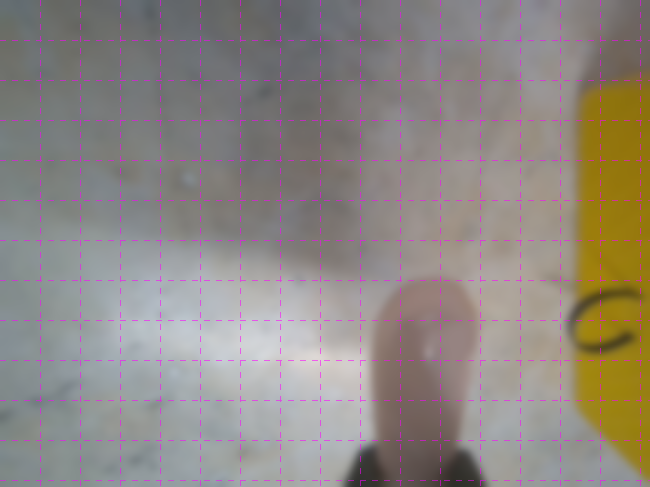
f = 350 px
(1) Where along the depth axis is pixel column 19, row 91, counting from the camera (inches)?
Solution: 4.2 in
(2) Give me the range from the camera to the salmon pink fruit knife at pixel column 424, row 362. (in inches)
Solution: 2.9 in
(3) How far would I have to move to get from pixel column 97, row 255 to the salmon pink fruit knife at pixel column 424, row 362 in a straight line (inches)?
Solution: 4.0 in
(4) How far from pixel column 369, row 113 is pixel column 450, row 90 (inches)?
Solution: 1.2 in
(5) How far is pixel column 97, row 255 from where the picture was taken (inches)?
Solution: 4.7 in
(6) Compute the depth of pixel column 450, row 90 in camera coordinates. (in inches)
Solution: 4.8 in
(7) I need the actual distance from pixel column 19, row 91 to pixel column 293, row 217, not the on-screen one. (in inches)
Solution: 2.8 in
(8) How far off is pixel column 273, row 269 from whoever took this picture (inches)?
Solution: 5.2 in
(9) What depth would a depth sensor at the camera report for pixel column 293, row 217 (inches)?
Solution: 5.0 in
